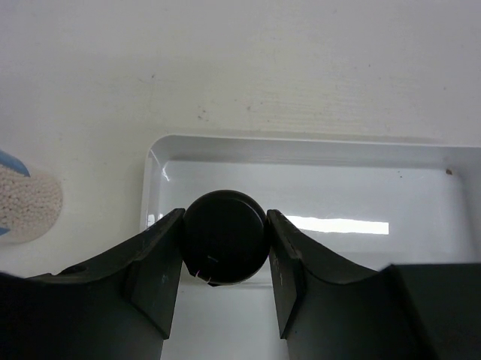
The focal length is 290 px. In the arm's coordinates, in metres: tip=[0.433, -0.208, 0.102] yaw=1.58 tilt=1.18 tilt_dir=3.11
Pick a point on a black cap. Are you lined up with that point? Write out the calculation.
Black cap: at (225, 236)
Spot straight below the gripper: (225, 216)
Gap right in the image: about -0.001 m
Gap up in the image: about -0.012 m
Image right, in the arm's axes = (cos(yaw), sin(yaw)) = (cos(1.58), sin(1.58)) = (-0.009, 1.000)
Image up, in the arm's axes = (-sin(yaw), cos(yaw)) = (-1.000, -0.009)
Move = gap right * image right + gap up * image up = -0.001 * (-0.009, 1.000) + (-0.012) * (-1.000, -0.009) = (0.012, -0.001) m
Target = tip + move = (0.433, -0.208) + (0.012, -0.001) = (0.445, -0.209) m
Distance to move = sqrt(0.012^2 + (-0.001)^2) = 0.012 m
Lined up (within 0.02 m)? 0.012 < 0.02, so yes
